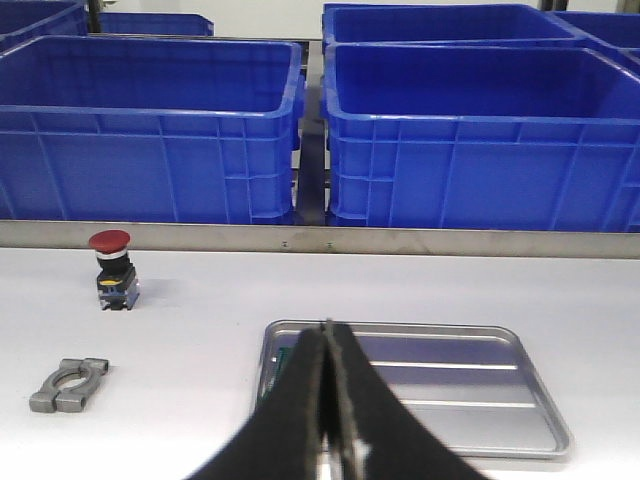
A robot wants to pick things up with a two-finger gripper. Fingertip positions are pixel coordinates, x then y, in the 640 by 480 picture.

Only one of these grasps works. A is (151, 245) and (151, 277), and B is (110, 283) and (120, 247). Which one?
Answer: B

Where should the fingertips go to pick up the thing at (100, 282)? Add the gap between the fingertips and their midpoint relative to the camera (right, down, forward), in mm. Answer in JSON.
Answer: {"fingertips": [[82, 271], [144, 259]], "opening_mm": 58, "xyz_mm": [-203, 37, 496]}

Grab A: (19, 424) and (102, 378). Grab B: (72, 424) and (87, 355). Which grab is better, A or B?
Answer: B

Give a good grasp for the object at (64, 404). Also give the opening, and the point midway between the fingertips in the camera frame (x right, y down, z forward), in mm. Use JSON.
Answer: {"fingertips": [[34, 386], [111, 389]], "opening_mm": 63, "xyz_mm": [-198, 129, 403]}

